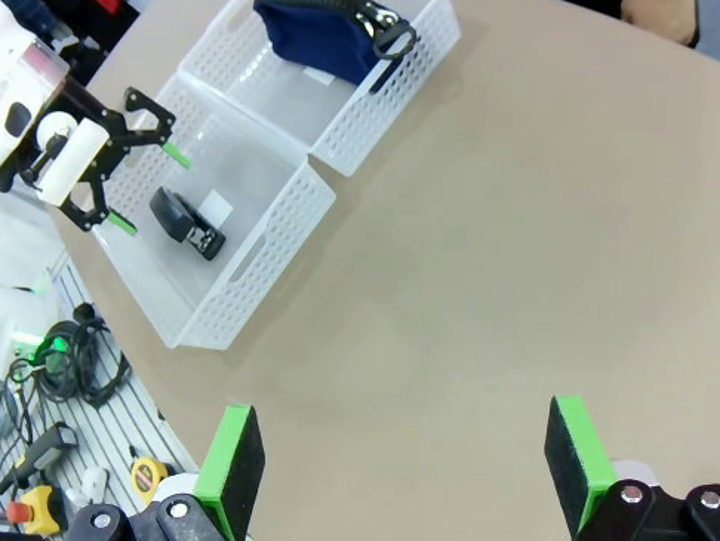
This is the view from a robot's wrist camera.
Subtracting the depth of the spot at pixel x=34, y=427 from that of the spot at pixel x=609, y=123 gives -47.5 cm.
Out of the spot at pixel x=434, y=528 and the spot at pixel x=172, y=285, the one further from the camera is the spot at pixel x=172, y=285.
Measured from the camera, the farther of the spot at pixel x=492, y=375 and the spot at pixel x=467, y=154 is the spot at pixel x=467, y=154.
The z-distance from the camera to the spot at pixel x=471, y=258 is 43.7 cm.
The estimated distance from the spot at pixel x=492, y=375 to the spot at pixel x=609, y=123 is 23.3 cm.
